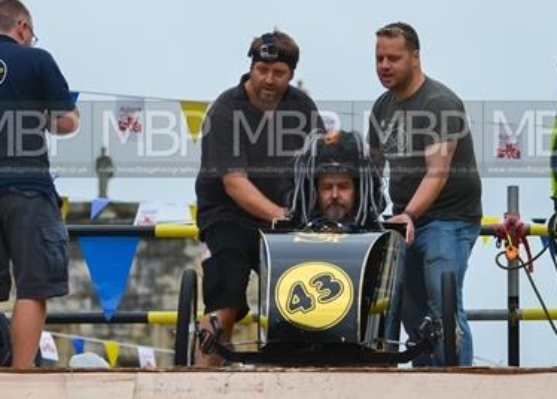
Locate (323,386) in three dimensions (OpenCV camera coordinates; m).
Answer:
(0.18, 0.72, 15.63)

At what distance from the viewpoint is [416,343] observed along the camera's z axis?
771 inches

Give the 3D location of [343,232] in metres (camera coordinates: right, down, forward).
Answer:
(0.32, 0.16, 19.80)

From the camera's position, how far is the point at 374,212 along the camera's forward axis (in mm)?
20549

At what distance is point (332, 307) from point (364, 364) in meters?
0.33

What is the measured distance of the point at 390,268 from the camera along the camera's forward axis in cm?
1972

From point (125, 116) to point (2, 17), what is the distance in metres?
8.03

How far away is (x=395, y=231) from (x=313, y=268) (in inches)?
40.2

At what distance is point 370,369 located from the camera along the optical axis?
15.9 metres

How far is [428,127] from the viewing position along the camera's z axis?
2129 centimetres

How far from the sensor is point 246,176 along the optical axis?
21001 mm

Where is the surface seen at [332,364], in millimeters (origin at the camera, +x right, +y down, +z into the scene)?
(253, 766, 18794)

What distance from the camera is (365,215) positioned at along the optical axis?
20.5 meters

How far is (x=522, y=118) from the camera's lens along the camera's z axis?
27054mm

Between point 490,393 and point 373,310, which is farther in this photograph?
point 373,310

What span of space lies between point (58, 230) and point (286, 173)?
75.5 inches

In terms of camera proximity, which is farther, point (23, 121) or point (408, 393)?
point (23, 121)

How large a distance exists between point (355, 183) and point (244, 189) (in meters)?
0.61

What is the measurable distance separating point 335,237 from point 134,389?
3986mm

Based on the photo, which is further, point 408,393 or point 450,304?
point 450,304

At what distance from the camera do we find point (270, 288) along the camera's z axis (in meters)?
19.0
